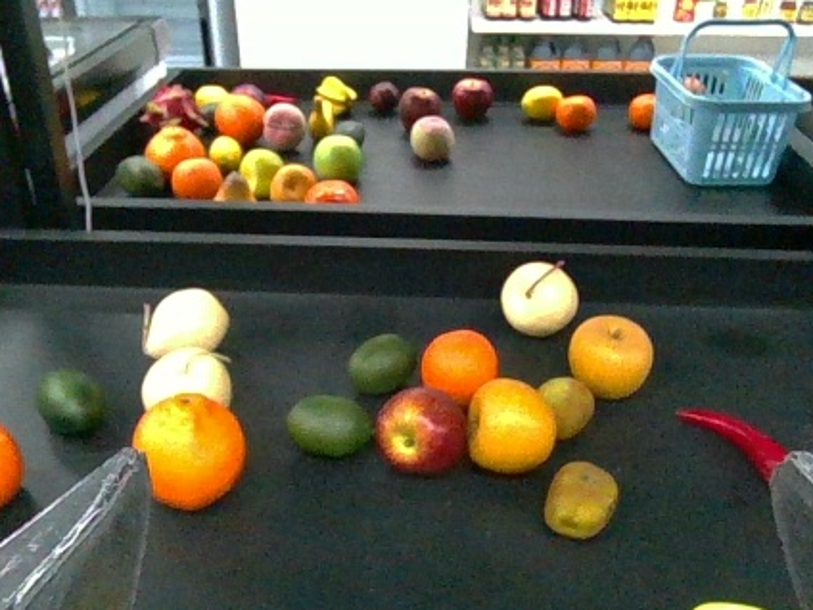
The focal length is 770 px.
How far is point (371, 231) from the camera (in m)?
1.103
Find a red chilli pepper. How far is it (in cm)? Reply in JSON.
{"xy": [733, 436], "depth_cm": 74.5}
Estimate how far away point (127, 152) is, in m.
1.439
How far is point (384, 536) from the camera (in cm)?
64.4
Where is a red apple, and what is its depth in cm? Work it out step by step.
Location: (422, 428)
Edge pixels: (376, 430), (466, 430)
Size in the image = 466 − 376 = 90 px
Physical size ≈ 8.2 cm
Depth = focal length × physical size ÷ size in the image = 770 × 8.2 ÷ 90 = 70.2 cm
